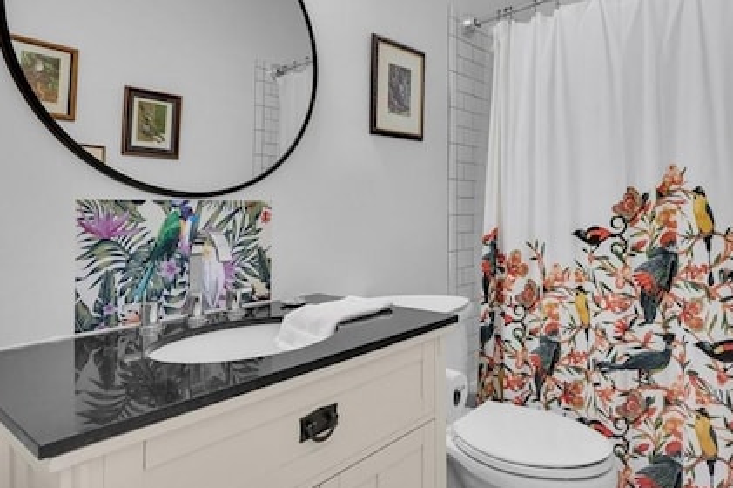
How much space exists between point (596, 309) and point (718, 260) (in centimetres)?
42

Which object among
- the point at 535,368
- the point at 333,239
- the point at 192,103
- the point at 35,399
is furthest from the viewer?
the point at 535,368

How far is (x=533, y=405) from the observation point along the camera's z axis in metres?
1.99

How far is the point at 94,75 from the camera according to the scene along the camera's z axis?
1150 millimetres

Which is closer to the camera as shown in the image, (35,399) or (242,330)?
(35,399)

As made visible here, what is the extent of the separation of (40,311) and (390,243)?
1.02 metres

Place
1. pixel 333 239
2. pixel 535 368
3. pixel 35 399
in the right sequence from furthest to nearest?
pixel 535 368 > pixel 333 239 > pixel 35 399

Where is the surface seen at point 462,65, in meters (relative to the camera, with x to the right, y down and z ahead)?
(0.40, -0.74, 2.10)

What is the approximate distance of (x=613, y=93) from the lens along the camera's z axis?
1.74 metres

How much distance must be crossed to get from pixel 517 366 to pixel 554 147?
851mm

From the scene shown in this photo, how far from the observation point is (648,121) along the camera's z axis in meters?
1.66

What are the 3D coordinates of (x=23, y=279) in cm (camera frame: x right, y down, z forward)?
(-65, 6, 109)

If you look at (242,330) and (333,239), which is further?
(333,239)

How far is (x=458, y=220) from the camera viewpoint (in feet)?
7.10

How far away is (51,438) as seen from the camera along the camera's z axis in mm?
671

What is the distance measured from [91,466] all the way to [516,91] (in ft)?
5.86

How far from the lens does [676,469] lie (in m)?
1.69

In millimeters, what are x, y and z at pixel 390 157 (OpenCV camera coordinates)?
(90, -303, 1804)

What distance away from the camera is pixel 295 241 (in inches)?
60.5

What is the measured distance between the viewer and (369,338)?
1.06 metres

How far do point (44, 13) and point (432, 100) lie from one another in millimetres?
1262

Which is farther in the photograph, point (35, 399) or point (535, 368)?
point (535, 368)

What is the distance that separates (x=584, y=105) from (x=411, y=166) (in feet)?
2.18
